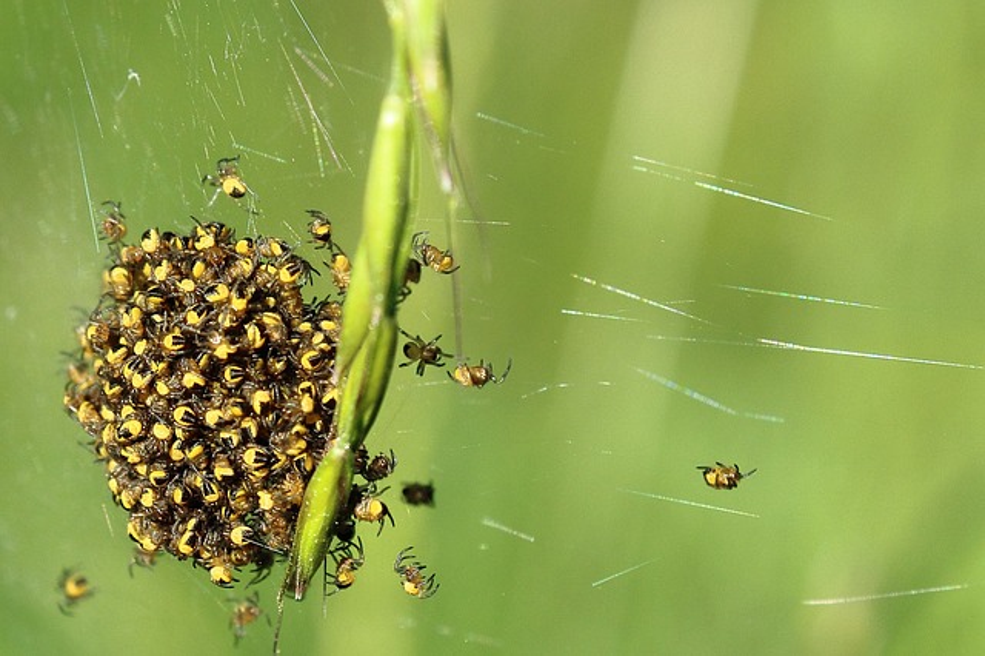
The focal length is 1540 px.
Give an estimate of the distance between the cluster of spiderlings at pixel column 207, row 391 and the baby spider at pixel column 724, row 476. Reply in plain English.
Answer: 1.4 inches or so.
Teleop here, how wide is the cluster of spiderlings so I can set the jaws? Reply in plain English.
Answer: 0.7 inches or so.
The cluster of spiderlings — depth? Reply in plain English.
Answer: Looks like 3.0 inches.
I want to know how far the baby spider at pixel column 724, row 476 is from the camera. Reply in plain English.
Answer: It's 3.8 inches away.
